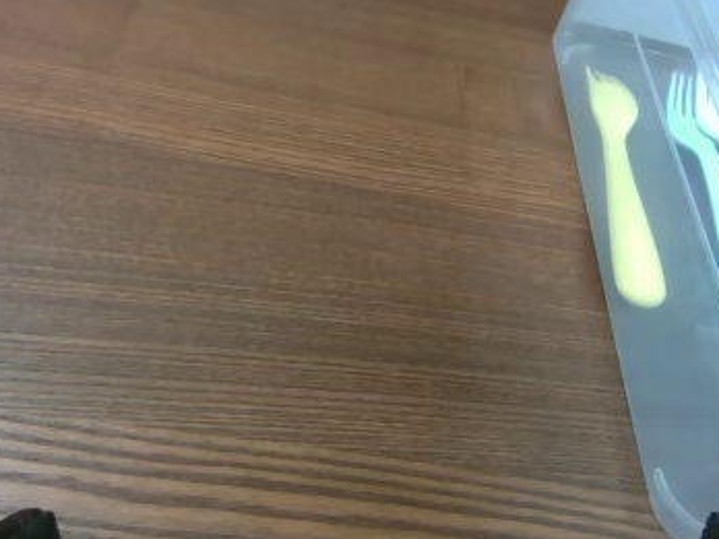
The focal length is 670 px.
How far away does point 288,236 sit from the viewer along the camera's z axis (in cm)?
26.2

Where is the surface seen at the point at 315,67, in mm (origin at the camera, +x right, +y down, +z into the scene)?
(-21, -96, 327)

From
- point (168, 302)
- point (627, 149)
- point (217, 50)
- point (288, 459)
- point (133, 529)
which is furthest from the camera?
point (217, 50)

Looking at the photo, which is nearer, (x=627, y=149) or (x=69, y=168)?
(x=69, y=168)

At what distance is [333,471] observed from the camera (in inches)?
8.25

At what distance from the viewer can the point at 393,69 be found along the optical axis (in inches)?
13.35

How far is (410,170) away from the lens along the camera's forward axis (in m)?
0.30

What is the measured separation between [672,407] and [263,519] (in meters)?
0.15

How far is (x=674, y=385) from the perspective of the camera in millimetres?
235

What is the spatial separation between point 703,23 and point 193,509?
0.759 ft

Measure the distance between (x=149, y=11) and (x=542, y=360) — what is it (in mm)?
241

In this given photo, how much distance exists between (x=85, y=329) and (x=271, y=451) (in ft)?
0.24

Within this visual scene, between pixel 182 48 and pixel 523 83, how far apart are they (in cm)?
17.2

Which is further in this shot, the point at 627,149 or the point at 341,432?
the point at 627,149

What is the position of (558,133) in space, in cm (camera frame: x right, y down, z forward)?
(10.1, -6.9, 33.8)

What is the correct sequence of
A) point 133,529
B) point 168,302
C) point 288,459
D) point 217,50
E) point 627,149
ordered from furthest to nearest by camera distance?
point 217,50 → point 627,149 → point 168,302 → point 288,459 → point 133,529

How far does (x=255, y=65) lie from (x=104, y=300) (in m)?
0.14

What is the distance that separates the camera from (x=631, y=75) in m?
0.28

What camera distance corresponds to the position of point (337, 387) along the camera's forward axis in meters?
0.23

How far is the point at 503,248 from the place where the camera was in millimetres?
282

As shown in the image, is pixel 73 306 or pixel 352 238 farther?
pixel 352 238

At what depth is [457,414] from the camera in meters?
0.23

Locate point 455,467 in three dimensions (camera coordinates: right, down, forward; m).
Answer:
(0.032, 0.066, 0.219)
